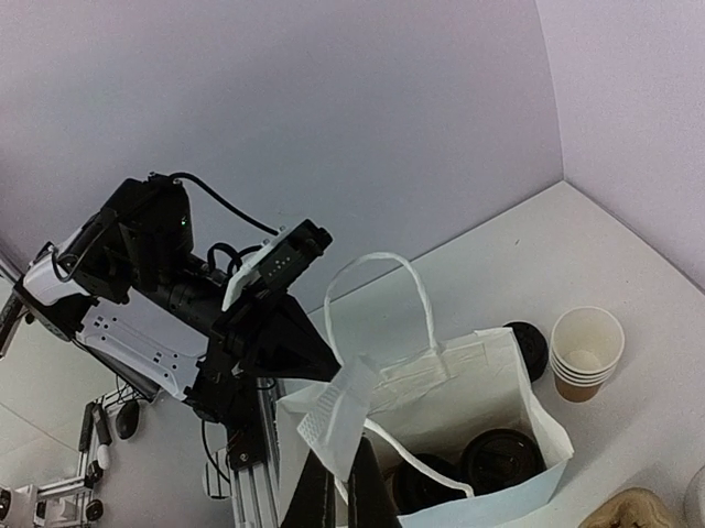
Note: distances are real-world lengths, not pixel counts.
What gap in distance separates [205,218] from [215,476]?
449 millimetres

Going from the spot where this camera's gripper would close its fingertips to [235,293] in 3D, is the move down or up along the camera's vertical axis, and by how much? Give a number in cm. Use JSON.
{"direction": "up", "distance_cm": 3.0}

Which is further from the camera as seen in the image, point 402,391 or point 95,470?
point 95,470

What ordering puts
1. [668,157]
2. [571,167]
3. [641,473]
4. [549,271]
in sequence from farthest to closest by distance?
[571,167], [549,271], [668,157], [641,473]

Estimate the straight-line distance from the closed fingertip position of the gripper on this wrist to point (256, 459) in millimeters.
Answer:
551

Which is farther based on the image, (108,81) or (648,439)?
(108,81)

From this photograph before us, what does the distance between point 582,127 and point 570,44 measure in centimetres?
16.2

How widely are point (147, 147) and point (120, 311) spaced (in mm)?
252

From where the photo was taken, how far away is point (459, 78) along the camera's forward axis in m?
0.555

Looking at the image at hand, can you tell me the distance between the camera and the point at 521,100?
60.0 centimetres

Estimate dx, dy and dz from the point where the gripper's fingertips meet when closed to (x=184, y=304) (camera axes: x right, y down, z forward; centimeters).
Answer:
(-13.2, -1.9, 20.1)

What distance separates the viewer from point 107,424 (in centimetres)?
76.3

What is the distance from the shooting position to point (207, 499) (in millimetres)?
536

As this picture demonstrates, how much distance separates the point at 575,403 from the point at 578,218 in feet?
1.238

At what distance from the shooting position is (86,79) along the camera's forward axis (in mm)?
415

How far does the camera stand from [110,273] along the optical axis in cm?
30.0

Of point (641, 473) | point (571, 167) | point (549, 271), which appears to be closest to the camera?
point (641, 473)

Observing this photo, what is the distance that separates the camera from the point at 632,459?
1.099 feet

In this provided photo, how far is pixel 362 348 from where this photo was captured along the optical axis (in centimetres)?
65.6

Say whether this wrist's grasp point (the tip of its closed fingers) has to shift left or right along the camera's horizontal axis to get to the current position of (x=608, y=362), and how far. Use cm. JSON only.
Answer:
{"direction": "right", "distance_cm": 29.3}

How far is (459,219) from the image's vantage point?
728 mm

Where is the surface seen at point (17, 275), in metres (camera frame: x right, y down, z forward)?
(-0.594, 0.020, 0.509)

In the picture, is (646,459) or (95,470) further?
(95,470)

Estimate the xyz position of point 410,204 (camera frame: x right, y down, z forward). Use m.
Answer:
(0.120, -0.111, 0.680)

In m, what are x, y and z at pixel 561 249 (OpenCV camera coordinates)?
(0.392, -0.028, 0.609)

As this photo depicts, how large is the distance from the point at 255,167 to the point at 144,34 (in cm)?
27.0

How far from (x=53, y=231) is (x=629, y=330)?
3.121 ft
